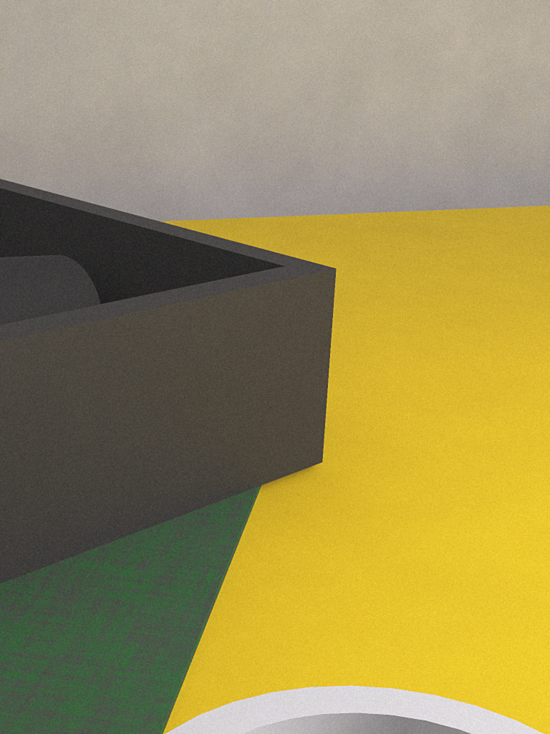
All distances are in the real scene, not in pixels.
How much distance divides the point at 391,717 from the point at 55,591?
158 mm

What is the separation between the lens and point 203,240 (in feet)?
1.618

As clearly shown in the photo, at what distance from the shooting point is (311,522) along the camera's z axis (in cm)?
44.2

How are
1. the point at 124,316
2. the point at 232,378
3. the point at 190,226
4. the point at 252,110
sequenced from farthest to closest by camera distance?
the point at 252,110 > the point at 190,226 > the point at 232,378 > the point at 124,316

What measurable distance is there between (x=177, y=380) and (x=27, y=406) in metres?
0.059

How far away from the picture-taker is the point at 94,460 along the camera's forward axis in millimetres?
398

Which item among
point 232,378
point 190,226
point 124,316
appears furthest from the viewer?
point 190,226

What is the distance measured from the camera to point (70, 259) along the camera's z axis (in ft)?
1.685

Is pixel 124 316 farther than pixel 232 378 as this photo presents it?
No

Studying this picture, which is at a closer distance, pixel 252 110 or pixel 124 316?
pixel 124 316

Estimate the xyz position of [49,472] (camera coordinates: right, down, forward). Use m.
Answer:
(-0.067, 0.031, 0.386)

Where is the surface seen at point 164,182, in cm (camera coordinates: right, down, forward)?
(-8.3, -13.8, 96.3)

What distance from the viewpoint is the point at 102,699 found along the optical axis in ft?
1.075

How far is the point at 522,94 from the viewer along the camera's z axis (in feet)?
3.520

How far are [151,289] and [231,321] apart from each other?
93 mm

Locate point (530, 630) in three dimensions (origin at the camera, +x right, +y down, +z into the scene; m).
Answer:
(0.075, 0.077, 0.379)

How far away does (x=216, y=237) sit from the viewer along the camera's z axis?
0.499m

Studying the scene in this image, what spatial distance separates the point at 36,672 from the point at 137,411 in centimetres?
9.7

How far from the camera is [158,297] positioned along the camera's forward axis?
0.413 metres

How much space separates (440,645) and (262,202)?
0.669 meters

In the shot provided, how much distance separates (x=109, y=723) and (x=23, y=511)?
85 millimetres

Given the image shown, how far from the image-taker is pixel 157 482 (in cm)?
42.2
